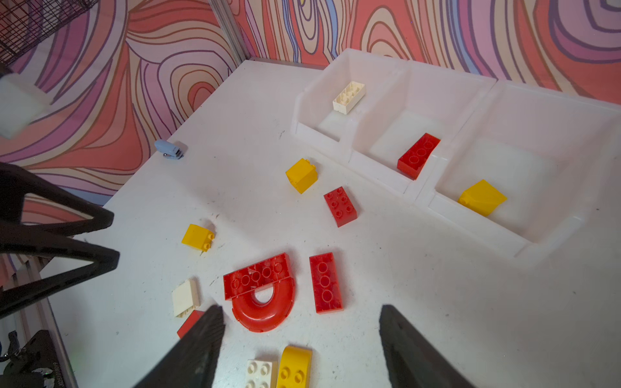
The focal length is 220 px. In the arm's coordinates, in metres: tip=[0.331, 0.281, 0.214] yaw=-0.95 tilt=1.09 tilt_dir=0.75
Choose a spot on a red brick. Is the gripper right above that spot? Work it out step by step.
Red brick: pixel (418, 156)
Going straight down, the gripper lands at: (342, 343)
Error right in the picture ≈ 0.137 m
Error up in the picture ≈ 0.217 m
Picture right, in the arm's axes = (cos(yaw), sin(yaw)) = (cos(-0.95), sin(-0.95)) = (0.582, -0.813)
Picture up, in the arm's axes = (-sin(yaw), cos(yaw)) = (0.813, 0.582)
Move = error right · picture right + error up · picture up = 0.137 · (0.582, -0.813) + 0.217 · (0.813, 0.582) = (0.256, 0.015) m
Target = tip + move = (0.331, 0.281) + (0.256, 0.015) = (0.587, 0.296) m
Length of the move = √(0.256² + 0.015²) = 0.256 m
Lined up (within 0.02 m)? 0.256 ≥ 0.02, so no
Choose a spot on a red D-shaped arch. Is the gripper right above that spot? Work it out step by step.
Red D-shaped arch: pixel (262, 315)
Going straight down, the gripper lands at: (342, 343)
Error right in the picture ≈ -0.100 m
Error up in the picture ≈ 0.029 m
Picture right, in the arm's axes = (cos(yaw), sin(yaw)) = (cos(-0.95), sin(-0.95)) = (0.582, -0.813)
Picture up, in the arm's axes = (-sin(yaw), cos(yaw)) = (0.813, 0.582)
Move = error right · picture right + error up · picture up = -0.100 · (0.582, -0.813) + 0.029 · (0.813, 0.582) = (-0.035, 0.098) m
Target = tip + move = (0.331, 0.281) + (-0.035, 0.098) = (0.296, 0.379) m
Length of the move = √((-0.035)² + 0.098²) = 0.104 m
Lined up (within 0.02 m)? 0.104 ≥ 0.02, so no
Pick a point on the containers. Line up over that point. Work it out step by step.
Containers: pixel (369, 165)
Going straight down, the gripper lands at: (342, 343)
Error right in the picture ≈ 0.065 m
Error up in the picture ≈ 0.202 m
Picture right, in the arm's axes = (cos(yaw), sin(yaw)) = (cos(-0.95), sin(-0.95)) = (0.582, -0.813)
Picture up, in the arm's axes = (-sin(yaw), cos(yaw)) = (0.813, 0.582)
Move = error right · picture right + error up · picture up = 0.065 · (0.582, -0.813) + 0.202 · (0.813, 0.582) = (0.202, 0.065) m
Target = tip + move = (0.331, 0.281) + (0.202, 0.065) = (0.533, 0.346) m
Length of the move = √(0.202² + 0.065²) = 0.212 m
Lined up before the move (within 0.02 m)? 0.212 ≥ 0.02, so no
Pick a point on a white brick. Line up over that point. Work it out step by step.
White brick: pixel (348, 97)
Going straight down, the gripper lands at: (342, 343)
Error right in the picture ≈ 0.054 m
Error up in the picture ≈ 0.384 m
Picture right, in the arm's axes = (cos(yaw), sin(yaw)) = (cos(-0.95), sin(-0.95)) = (0.582, -0.813)
Picture up, in the arm's axes = (-sin(yaw), cos(yaw)) = (0.813, 0.582)
Move = error right · picture right + error up · picture up = 0.054 · (0.582, -0.813) + 0.384 · (0.813, 0.582) = (0.344, 0.180) m
Target = tip + move = (0.331, 0.281) + (0.344, 0.180) = (0.675, 0.461) m
Length of the move = √(0.344² + 0.180²) = 0.388 m
Lined up before the move (within 0.02 m)? 0.388 ≥ 0.02, so no
